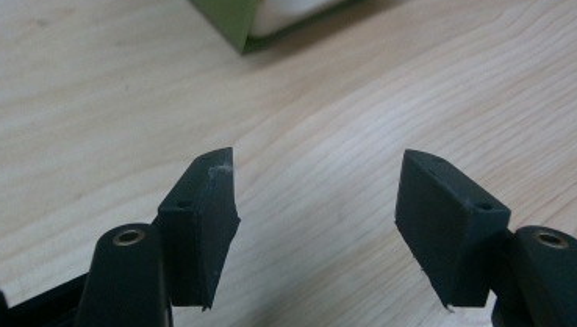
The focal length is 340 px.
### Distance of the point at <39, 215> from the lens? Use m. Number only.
0.157

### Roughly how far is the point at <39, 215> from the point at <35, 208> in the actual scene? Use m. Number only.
0.005

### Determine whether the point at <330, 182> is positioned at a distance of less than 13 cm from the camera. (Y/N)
N

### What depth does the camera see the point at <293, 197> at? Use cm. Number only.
16.3

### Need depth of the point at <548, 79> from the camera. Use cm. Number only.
20.3

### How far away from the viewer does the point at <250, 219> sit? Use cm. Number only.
15.7

